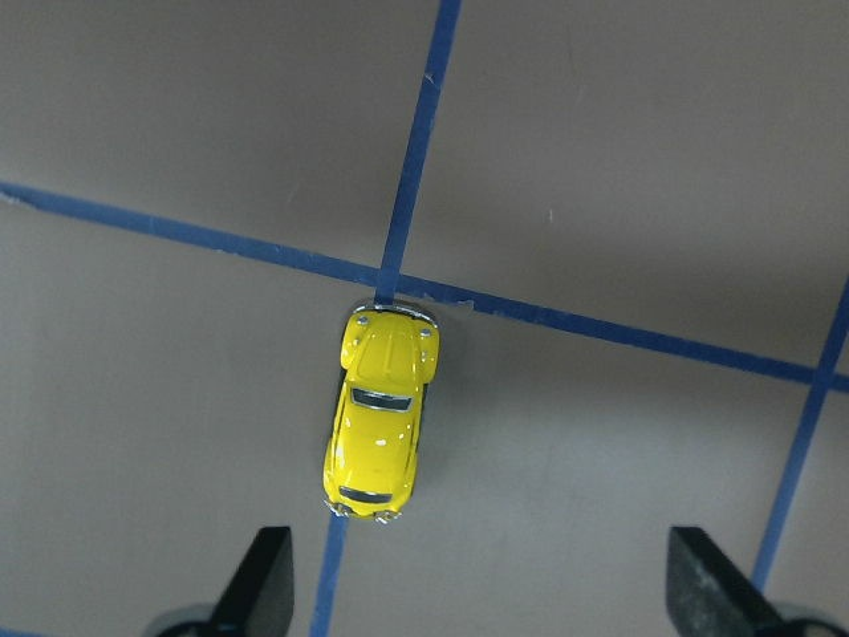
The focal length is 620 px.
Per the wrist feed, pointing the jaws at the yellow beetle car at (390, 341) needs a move up.
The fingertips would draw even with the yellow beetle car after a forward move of 12.1 centimeters.
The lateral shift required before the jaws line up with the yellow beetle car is 3.0 centimeters to the left.
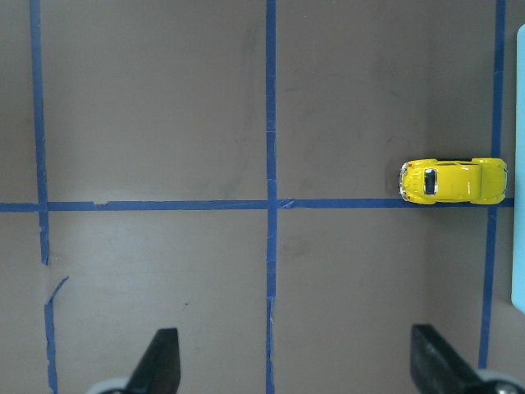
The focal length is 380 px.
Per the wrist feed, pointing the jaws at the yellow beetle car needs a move up.
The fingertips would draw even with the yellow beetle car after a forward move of 22.3 centimeters.
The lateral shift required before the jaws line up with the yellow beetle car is 15.0 centimeters to the right.
